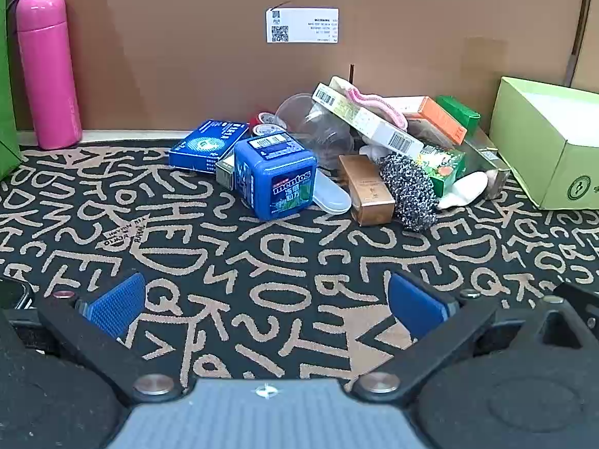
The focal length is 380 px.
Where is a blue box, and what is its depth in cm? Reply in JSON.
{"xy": [275, 172], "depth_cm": 29.7}
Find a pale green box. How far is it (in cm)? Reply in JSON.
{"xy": [577, 149], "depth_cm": 27.9}
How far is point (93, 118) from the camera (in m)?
0.459
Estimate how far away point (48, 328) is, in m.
0.078
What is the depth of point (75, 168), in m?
0.380
